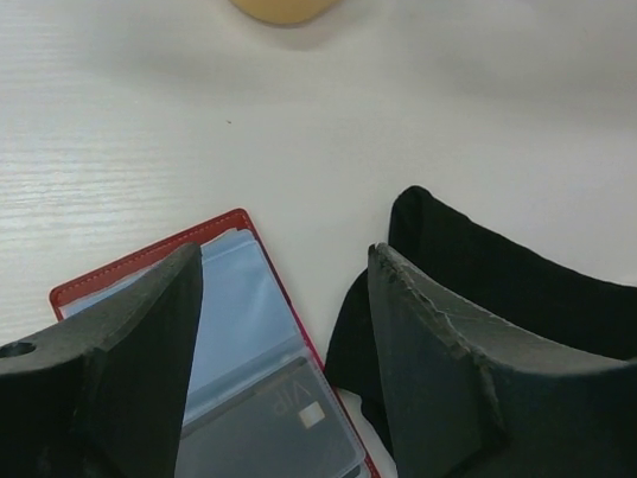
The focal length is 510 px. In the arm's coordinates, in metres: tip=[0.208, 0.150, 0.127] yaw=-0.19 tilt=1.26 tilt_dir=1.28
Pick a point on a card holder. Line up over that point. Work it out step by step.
Card holder: at (255, 352)
Where the gripper would land: (220, 305)
Offset right in the picture: about 0.017 m
Offset up in the picture: about -0.022 m
Picture right, in the arm's axes = (cos(yaw), sin(yaw)) = (cos(-0.19), sin(-0.19)) = (0.982, -0.189)
Picture up, in the arm's axes = (-sin(yaw), cos(yaw)) = (0.189, 0.982)
Move = offset right * picture right + offset up * picture up = 0.017 * (0.982, -0.189) + (-0.022) * (0.189, 0.982) = (0.013, -0.025) m
Goal = tip + move = (0.208, 0.150) + (0.013, -0.025) = (0.221, 0.125) m
Distance to move = sqrt(0.013^2 + (-0.025)^2) = 0.028 m
Lined up before the move (within 0.02 m)? 0.028 >= 0.02, so no
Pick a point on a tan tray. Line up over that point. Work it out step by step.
Tan tray: at (282, 2)
Where the gripper would land: (220, 305)
Offset right in the picture: about 0.025 m
Offset up in the picture: about 0.171 m
Picture right, in the arm's axes = (cos(yaw), sin(yaw)) = (cos(-0.19), sin(-0.19)) = (0.982, -0.189)
Picture up, in the arm's axes = (-sin(yaw), cos(yaw)) = (0.189, 0.982)
Move = offset right * picture right + offset up * picture up = 0.025 * (0.982, -0.189) + 0.171 * (0.189, 0.982) = (0.057, 0.163) m
Goal = tip + move = (0.208, 0.150) + (0.057, 0.163) = (0.265, 0.313) m
Distance to move = sqrt(0.057^2 + 0.163^2) = 0.173 m
Lined up before the move (within 0.02 m)? 0.173 >= 0.02, so no
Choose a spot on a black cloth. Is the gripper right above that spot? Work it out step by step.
Black cloth: at (607, 318)
Where the gripper would land: (220, 305)
Offset right in the picture: about 0.210 m
Offset up in the picture: about -0.003 m
Picture right, in the arm's axes = (cos(yaw), sin(yaw)) = (cos(-0.19), sin(-0.19)) = (0.982, -0.189)
Picture up, in the arm's axes = (-sin(yaw), cos(yaw)) = (0.189, 0.982)
Move = offset right * picture right + offset up * picture up = 0.210 * (0.982, -0.189) + (-0.003) * (0.189, 0.982) = (0.206, -0.043) m
Goal = tip + move = (0.208, 0.150) + (0.206, -0.043) = (0.414, 0.107) m
Distance to move = sqrt(0.206^2 + (-0.043)^2) = 0.210 m
Lined up (within 0.02 m)? 0.210 >= 0.02, so no
